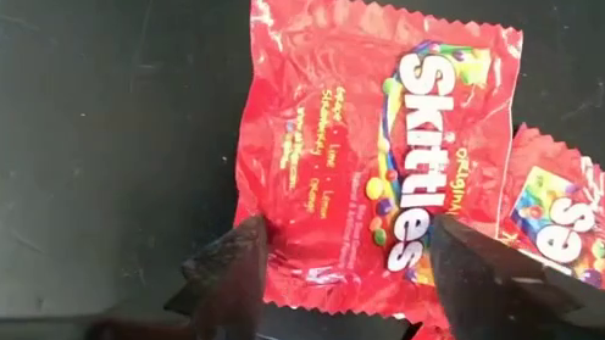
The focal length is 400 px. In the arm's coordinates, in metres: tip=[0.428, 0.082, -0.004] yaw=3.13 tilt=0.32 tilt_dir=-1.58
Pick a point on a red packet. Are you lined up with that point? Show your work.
Red packet: at (375, 150)
Spot straight below the gripper: (343, 240)
Gap right in the image ≈ 0.007 m
Gap up in the image ≈ 0.025 m
Image right, in the arm's axes = (cos(yaw), sin(yaw)) = (cos(3.13), sin(3.13)) = (-1.000, 0.012)
Image up, in the arm's axes = (-sin(yaw), cos(yaw)) = (-0.012, -1.000)
Move = gap right × image right + gap up × image up = 0.007 × (-1.000, 0.012) + 0.025 × (-0.012, -1.000) = (-0.007, -0.025) m
New position = tip + move = (0.428, 0.082) + (-0.007, -0.025) = (0.421, 0.057) m
Distance to move = √((-0.007)² + (-0.025)²) = 0.026 m
Lined up (within 0.02 m)? 0.026 ≥ 0.02, so no
